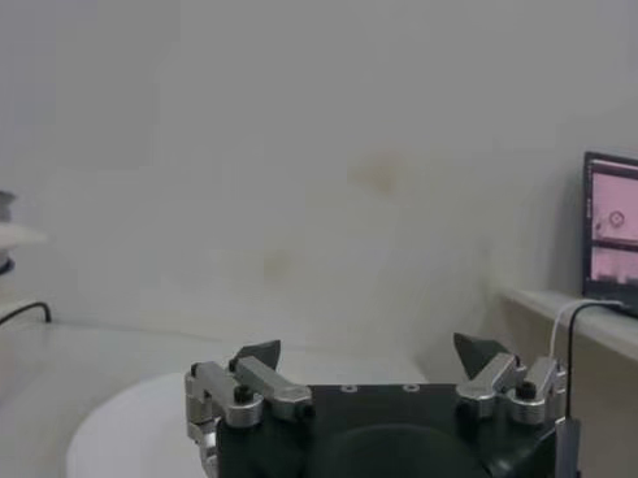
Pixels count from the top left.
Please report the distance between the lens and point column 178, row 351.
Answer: approximately 671 mm
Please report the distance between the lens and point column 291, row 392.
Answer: approximately 157 mm
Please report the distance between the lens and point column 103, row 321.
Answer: approximately 740 mm
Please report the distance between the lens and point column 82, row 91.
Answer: approximately 728 mm
